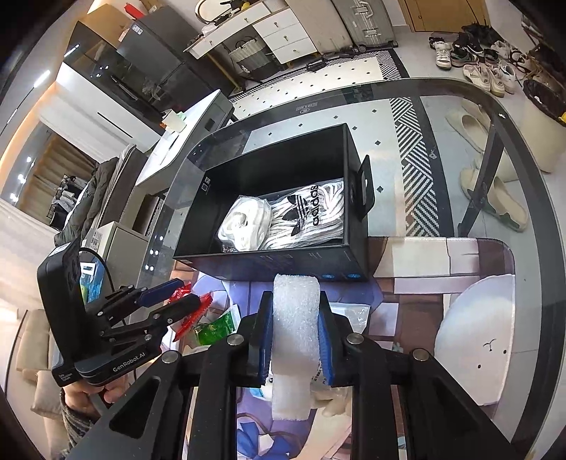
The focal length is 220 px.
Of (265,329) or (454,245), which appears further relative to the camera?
(454,245)

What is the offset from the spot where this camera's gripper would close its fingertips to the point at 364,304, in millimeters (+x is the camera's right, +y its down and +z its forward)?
(58, 13, 42)

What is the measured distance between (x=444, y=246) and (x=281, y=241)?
0.152 meters

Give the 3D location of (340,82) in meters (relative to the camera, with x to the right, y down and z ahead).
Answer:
(0.284, -0.995, 1.034)

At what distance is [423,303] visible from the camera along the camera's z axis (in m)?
0.148

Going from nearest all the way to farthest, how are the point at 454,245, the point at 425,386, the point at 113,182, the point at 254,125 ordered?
1. the point at 425,386
2. the point at 454,245
3. the point at 254,125
4. the point at 113,182

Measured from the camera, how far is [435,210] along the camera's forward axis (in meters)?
0.508

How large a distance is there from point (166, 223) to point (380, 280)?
46.7 centimetres

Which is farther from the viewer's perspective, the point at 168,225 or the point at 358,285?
the point at 168,225

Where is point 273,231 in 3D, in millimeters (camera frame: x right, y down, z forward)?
(-19, -14, 216)

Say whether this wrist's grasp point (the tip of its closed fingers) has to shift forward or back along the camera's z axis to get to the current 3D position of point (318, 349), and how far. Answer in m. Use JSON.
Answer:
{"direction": "back", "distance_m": 0.028}

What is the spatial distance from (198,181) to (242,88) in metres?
1.855

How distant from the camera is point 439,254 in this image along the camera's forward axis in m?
0.155

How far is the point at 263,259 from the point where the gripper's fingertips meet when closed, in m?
0.045

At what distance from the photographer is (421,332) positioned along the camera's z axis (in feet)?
0.461

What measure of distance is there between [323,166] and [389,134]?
62.2cm

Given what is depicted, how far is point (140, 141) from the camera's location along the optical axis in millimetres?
2446

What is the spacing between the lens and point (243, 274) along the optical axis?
21.0 cm

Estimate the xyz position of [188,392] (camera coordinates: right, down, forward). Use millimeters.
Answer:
(-40, 56, 61)

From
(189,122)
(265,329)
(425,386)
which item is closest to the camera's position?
(425,386)

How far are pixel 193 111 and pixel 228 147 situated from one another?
876mm

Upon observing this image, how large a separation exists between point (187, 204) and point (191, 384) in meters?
0.495

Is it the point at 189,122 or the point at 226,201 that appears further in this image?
the point at 189,122

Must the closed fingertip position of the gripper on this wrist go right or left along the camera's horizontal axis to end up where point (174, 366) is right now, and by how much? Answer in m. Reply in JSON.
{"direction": "left", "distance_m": 0.044}

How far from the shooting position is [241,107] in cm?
150.4

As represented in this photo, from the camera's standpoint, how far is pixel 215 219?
0.828ft

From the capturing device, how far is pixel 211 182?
24.9 centimetres
